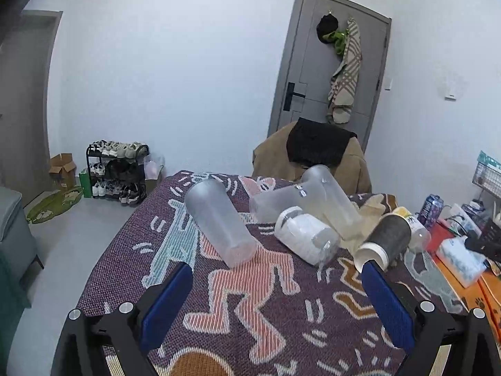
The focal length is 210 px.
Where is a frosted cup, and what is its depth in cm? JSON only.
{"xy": [208, 204], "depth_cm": 34.7}
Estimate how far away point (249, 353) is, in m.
0.20
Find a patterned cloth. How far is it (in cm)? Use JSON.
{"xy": [346, 76], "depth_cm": 137.1}
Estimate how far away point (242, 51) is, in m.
1.35
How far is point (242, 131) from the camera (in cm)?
168.4
